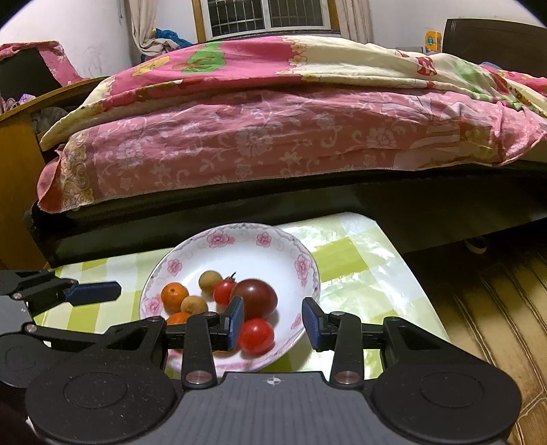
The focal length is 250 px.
How far apart, point to point, are the red tomato located at [256, 335] and the spot at pixel [226, 99], in centimetres?
=> 27.0 cm.
How far apart, point to point, are the spot at pixel [179, 274] and the spot at pixel [463, 87], in centimetres?
=> 57.0 cm.
How far apart, point to point, are the spot at pixel [222, 57] and the spot at pixel [354, 354], in centimetres?
=> 41.2 cm.
